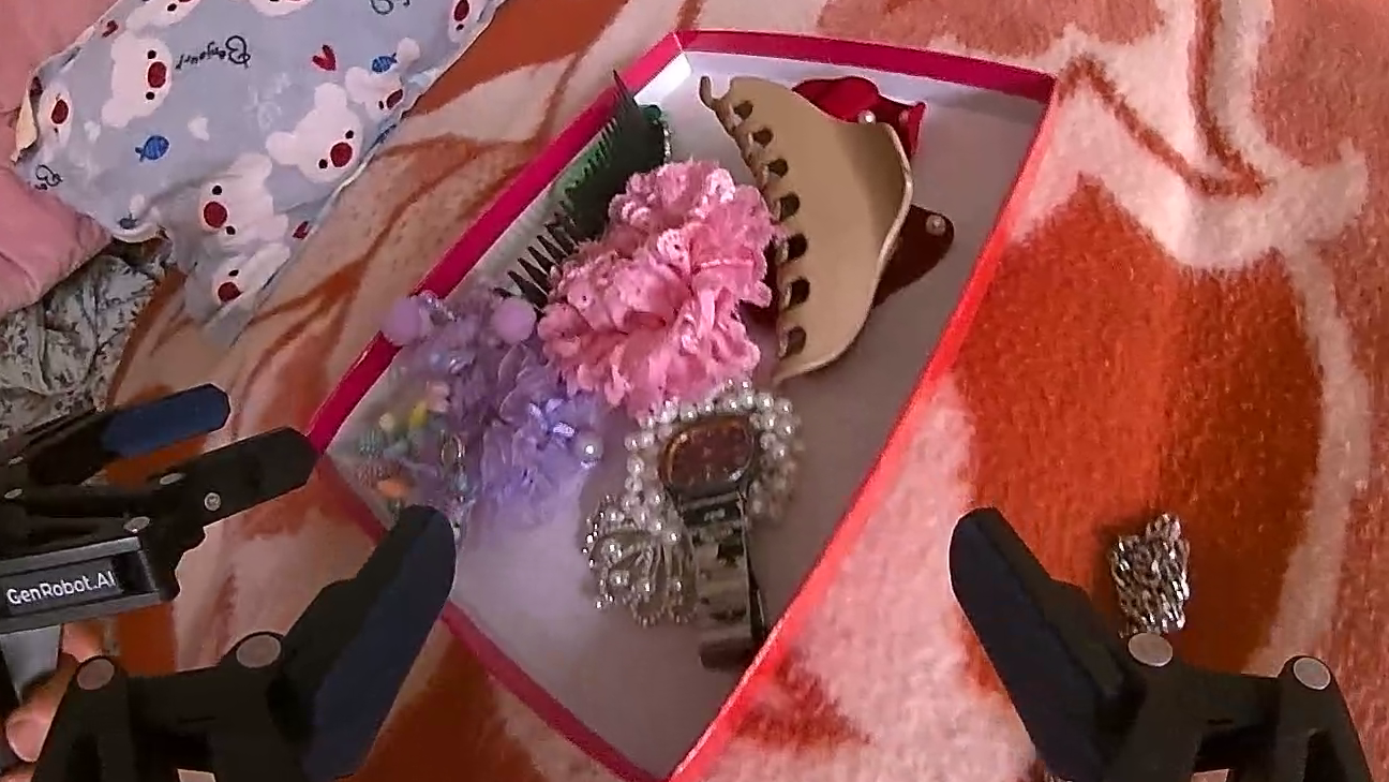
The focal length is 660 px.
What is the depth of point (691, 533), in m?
0.180
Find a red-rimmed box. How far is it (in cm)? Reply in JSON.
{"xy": [632, 693], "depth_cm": 17.0}
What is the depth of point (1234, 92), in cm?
22.4
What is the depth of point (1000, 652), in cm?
8.1
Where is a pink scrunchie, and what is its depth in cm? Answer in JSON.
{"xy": [639, 325], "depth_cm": 20.9}
